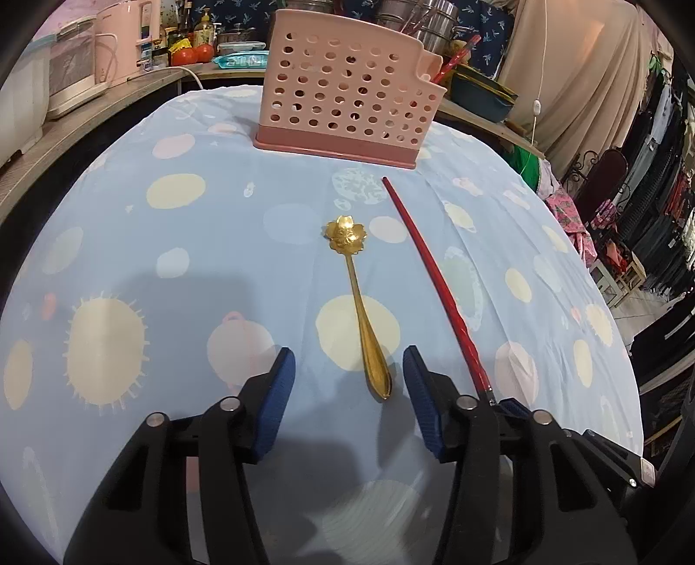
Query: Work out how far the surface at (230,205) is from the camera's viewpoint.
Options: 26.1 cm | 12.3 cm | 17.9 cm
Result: 17.9 cm
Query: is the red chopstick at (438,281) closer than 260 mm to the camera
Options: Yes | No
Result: Yes
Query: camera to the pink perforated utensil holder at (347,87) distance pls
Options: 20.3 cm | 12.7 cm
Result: 20.3 cm
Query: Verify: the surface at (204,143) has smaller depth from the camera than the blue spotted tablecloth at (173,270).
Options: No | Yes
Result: No
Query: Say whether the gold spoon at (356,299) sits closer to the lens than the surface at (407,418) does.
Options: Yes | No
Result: No
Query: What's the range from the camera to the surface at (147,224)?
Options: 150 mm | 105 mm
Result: 150 mm
